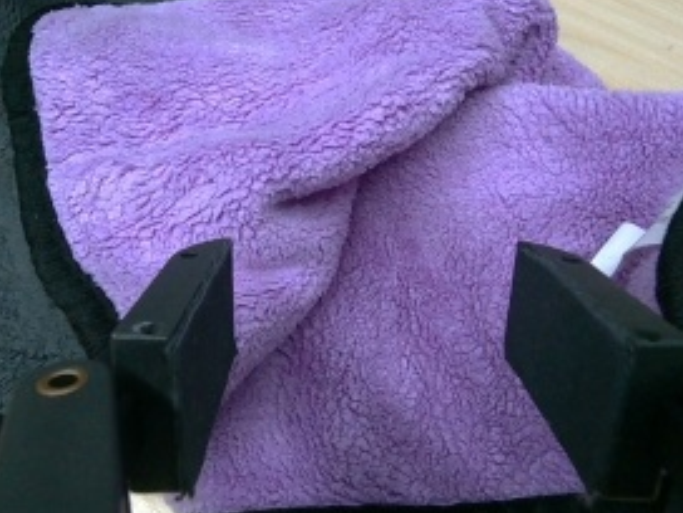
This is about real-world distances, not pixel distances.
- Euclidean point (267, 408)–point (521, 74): 4.2 in
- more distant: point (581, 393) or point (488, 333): Point (488, 333)
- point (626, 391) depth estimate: 2.6 in
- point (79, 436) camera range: 2.1 in
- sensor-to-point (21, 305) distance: 6.1 in
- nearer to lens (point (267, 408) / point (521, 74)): Point (267, 408)
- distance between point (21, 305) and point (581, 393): 5.9 in
